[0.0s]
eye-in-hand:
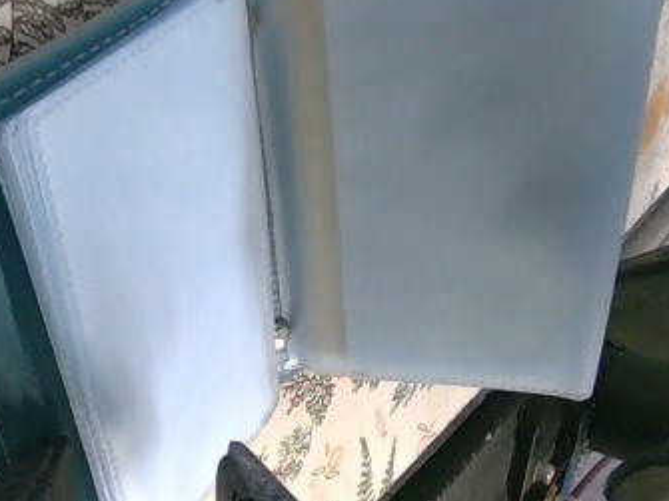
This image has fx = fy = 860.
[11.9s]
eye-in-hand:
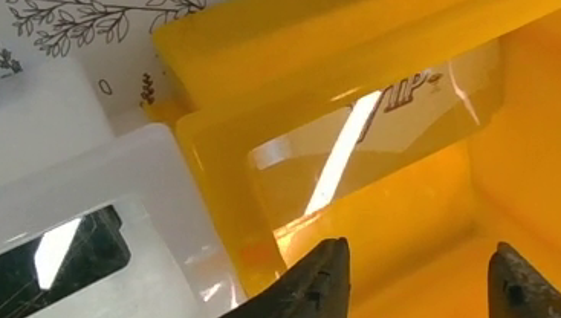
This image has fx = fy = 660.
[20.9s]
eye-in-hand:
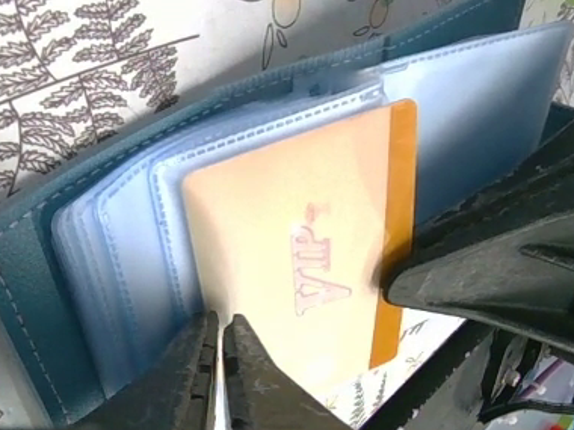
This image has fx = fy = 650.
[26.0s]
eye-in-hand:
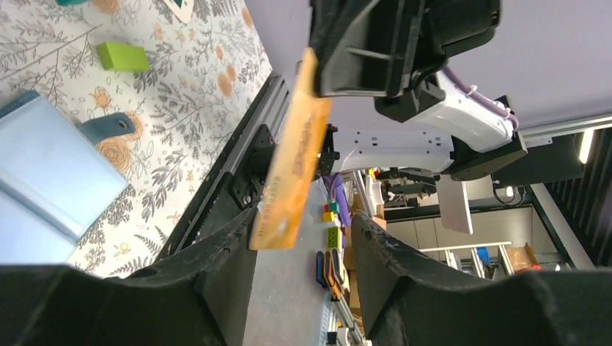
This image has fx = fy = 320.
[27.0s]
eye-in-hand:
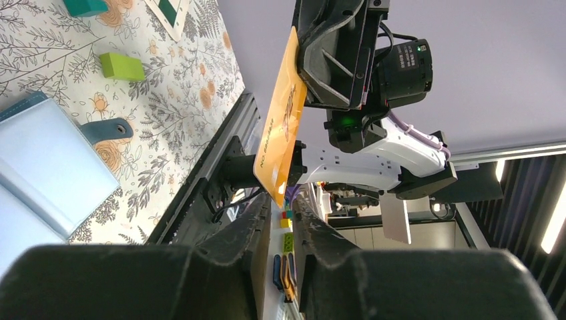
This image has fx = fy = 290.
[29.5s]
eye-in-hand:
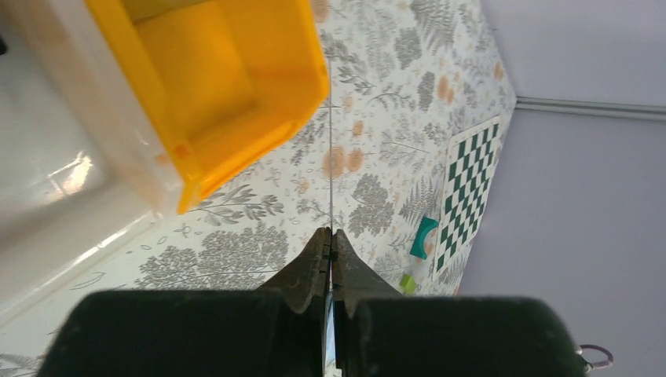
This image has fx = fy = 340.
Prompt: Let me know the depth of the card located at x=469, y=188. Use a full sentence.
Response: The distance between the lens and the card located at x=469, y=188 is 0.808 m.

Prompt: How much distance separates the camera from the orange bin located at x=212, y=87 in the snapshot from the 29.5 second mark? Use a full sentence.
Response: The distance from the camera to the orange bin located at x=212, y=87 in the snapshot from the 29.5 second mark is 0.251 m.

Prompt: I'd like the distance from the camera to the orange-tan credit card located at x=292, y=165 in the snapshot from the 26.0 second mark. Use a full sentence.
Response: The distance from the camera to the orange-tan credit card located at x=292, y=165 in the snapshot from the 26.0 second mark is 0.136 m.

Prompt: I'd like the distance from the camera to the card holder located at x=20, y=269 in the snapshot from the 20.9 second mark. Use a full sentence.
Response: The card holder located at x=20, y=269 in the snapshot from the 20.9 second mark appears at a camera distance of 0.105 m.

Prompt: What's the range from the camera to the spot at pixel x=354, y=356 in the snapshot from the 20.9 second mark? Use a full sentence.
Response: The estimated depth of the spot at pixel x=354, y=356 in the snapshot from the 20.9 second mark from the camera is 0.178 m.

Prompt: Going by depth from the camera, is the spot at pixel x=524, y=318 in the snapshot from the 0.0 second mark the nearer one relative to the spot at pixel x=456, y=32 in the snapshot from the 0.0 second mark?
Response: no

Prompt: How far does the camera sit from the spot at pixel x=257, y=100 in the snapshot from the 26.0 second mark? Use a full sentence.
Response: The spot at pixel x=257, y=100 in the snapshot from the 26.0 second mark is at a depth of 0.636 m.

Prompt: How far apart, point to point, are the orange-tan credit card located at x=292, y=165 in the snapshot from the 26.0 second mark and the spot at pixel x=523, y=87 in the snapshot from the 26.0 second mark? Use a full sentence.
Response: The orange-tan credit card located at x=292, y=165 in the snapshot from the 26.0 second mark and the spot at pixel x=523, y=87 in the snapshot from the 26.0 second mark are 0.779 m apart.

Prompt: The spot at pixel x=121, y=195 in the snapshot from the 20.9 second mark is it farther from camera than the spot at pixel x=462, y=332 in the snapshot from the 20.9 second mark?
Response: no

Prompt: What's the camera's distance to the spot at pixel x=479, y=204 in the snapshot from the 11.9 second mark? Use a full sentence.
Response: Looking through the camera, the spot at pixel x=479, y=204 in the snapshot from the 11.9 second mark is about 0.279 m away.

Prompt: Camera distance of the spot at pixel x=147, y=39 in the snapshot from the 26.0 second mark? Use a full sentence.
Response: Measured from the camera, the spot at pixel x=147, y=39 in the snapshot from the 26.0 second mark is 0.377 m away.

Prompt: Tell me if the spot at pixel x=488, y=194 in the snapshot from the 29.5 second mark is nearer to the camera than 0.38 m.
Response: no

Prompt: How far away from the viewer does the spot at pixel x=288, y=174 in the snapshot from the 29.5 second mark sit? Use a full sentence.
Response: From the lens, the spot at pixel x=288, y=174 in the snapshot from the 29.5 second mark is about 0.338 m away.

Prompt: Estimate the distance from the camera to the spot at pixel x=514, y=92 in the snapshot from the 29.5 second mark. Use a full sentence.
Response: The depth at the spot at pixel x=514, y=92 in the snapshot from the 29.5 second mark is 0.932 m.

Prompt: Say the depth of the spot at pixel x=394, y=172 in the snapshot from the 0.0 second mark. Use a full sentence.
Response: The distance between the lens and the spot at pixel x=394, y=172 in the snapshot from the 0.0 second mark is 0.164 m.

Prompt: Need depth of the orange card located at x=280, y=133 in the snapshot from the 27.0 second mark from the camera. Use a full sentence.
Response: The orange card located at x=280, y=133 in the snapshot from the 27.0 second mark lies at roughly 0.145 m from the camera.

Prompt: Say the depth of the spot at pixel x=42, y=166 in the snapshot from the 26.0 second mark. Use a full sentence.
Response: The spot at pixel x=42, y=166 in the snapshot from the 26.0 second mark lies at roughly 0.230 m from the camera.

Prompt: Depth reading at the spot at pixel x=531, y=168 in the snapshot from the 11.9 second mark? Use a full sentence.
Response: The depth at the spot at pixel x=531, y=168 in the snapshot from the 11.9 second mark is 0.224 m.

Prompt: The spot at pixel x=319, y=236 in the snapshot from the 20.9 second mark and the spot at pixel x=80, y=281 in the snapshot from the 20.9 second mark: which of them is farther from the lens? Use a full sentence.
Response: Between the spot at pixel x=319, y=236 in the snapshot from the 20.9 second mark and the spot at pixel x=80, y=281 in the snapshot from the 20.9 second mark, the more distant from the lens is the spot at pixel x=319, y=236 in the snapshot from the 20.9 second mark.

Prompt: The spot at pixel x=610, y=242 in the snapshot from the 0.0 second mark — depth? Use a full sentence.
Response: The spot at pixel x=610, y=242 in the snapshot from the 0.0 second mark sits 0.164 m from the camera.

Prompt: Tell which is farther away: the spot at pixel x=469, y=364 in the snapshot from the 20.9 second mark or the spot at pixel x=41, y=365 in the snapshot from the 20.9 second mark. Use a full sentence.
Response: Ranking the spot at pixel x=469, y=364 in the snapshot from the 20.9 second mark and the spot at pixel x=41, y=365 in the snapshot from the 20.9 second mark by depth, the farther comes out as the spot at pixel x=469, y=364 in the snapshot from the 20.9 second mark.

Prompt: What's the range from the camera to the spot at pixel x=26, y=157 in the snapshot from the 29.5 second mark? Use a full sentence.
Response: The spot at pixel x=26, y=157 in the snapshot from the 29.5 second mark has a depth from the camera of 0.179 m.

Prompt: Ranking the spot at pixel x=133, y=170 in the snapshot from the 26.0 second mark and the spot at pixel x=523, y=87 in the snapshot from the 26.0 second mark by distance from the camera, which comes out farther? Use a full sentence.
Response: Seen from the camera, of the spot at pixel x=133, y=170 in the snapshot from the 26.0 second mark and the spot at pixel x=523, y=87 in the snapshot from the 26.0 second mark the further one is the spot at pixel x=523, y=87 in the snapshot from the 26.0 second mark.

